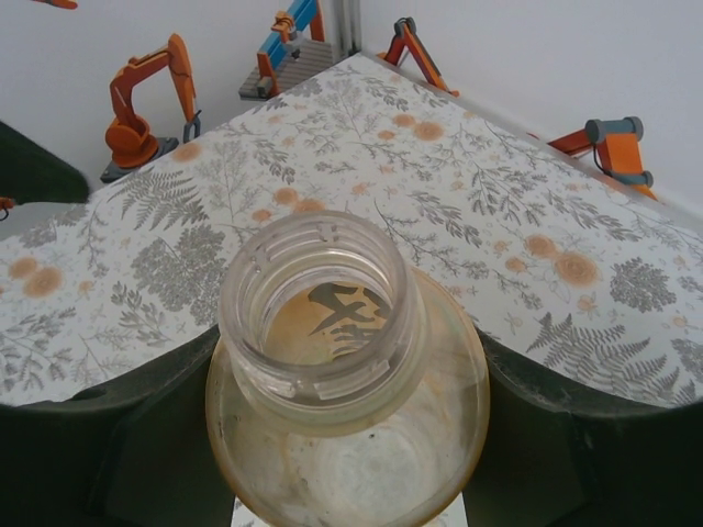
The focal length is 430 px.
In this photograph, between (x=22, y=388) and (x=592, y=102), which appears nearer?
(x=22, y=388)

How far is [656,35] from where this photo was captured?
417 mm

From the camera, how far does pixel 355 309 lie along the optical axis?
95 mm

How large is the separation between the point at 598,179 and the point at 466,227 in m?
0.181

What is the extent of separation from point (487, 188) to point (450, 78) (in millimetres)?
237

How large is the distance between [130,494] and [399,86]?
26.19 inches

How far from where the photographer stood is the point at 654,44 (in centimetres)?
42.2

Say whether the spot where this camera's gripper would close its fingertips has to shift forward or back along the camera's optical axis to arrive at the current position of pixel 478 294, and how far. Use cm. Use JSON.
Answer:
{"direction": "forward", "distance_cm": 27.5}

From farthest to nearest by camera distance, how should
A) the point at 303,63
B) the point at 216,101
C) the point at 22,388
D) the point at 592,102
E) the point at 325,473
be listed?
the point at 303,63, the point at 216,101, the point at 592,102, the point at 22,388, the point at 325,473

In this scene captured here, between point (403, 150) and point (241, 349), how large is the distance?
1.678ft

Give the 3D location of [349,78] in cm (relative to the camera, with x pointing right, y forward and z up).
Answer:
(-0.6, 67.3, 28.7)

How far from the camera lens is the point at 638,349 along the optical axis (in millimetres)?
378

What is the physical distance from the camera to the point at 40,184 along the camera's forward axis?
0.170 meters

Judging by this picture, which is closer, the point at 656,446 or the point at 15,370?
the point at 656,446

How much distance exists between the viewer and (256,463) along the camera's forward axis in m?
0.084

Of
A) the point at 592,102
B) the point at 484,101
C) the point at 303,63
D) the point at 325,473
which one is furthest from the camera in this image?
the point at 303,63

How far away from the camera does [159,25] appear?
55.7 cm

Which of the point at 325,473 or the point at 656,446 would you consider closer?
the point at 656,446

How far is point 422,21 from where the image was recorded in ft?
2.059

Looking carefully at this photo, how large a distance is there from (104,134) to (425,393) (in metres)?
0.657

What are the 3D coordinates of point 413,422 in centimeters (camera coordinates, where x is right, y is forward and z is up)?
(1.1, 8.1, -3.0)

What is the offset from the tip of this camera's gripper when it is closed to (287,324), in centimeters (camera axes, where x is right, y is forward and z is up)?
(-1.3, -5.0, 0.5)

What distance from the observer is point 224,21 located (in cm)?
60.9

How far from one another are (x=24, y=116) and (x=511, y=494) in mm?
651

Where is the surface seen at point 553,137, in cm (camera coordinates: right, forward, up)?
(26.4, 56.8, 16.4)

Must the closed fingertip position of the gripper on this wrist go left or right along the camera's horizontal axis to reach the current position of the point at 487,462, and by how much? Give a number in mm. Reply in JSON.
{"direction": "right", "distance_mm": 31}

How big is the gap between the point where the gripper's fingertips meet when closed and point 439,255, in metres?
0.322
